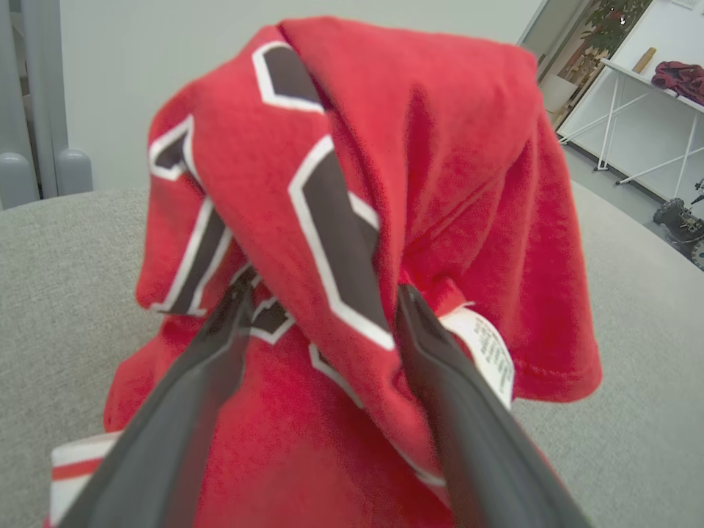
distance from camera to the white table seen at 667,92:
105.4 inches
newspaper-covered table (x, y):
not in frame
